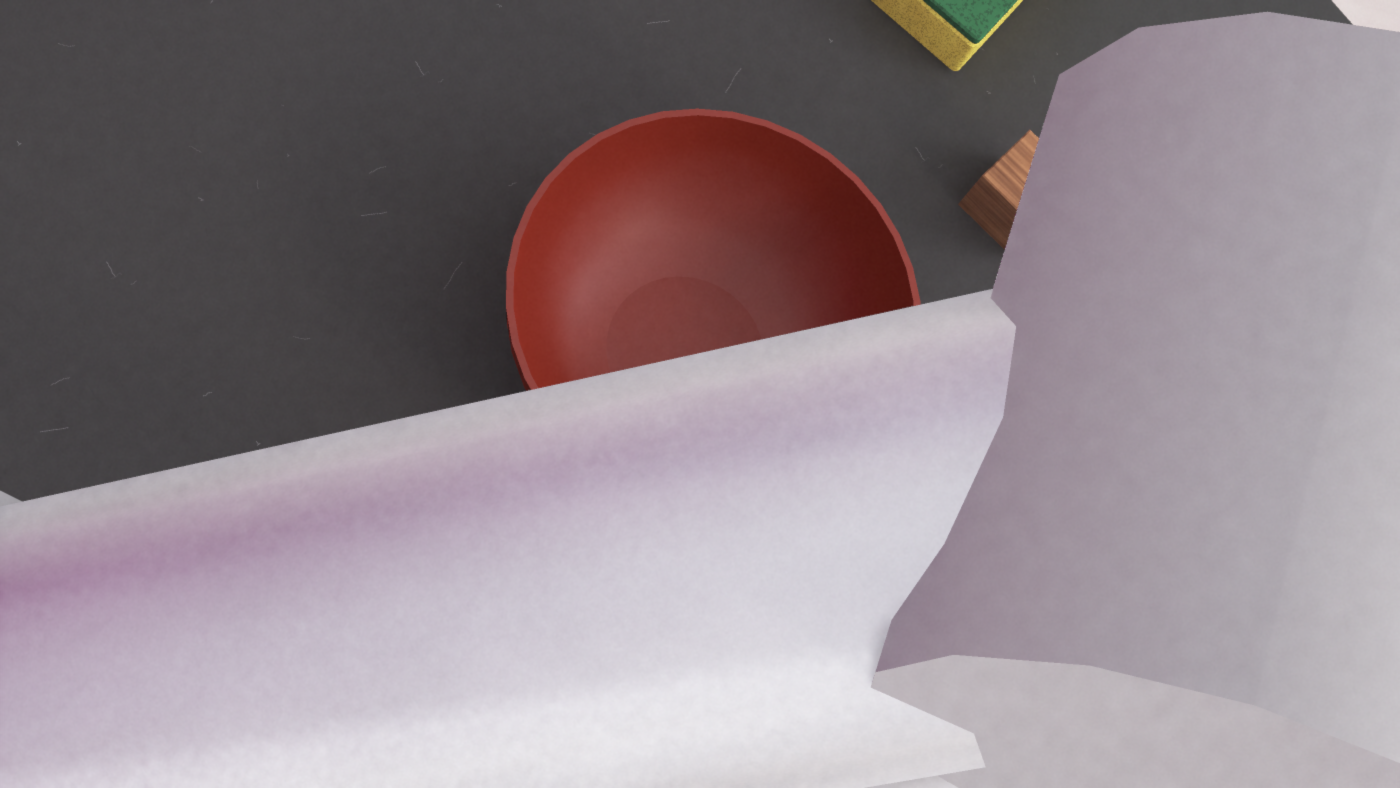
What's the camera depth reading for the spot at pixel (579, 169) in centimeters? Use a full sentence.
Answer: The distance from the camera to the spot at pixel (579, 169) comes out to 98.4 cm.
Quick one: depth of the spot at pixel (680, 139) in centimeters? Use a full sentence.
Answer: The spot at pixel (680, 139) sits 100.3 cm from the camera.
Who is nearer to the camera, the spot at pixel (557, 342) or the spot at pixel (508, 494)? Use a full sentence.
Answer: Between the spot at pixel (557, 342) and the spot at pixel (508, 494), the one more in the foreground is the spot at pixel (508, 494).
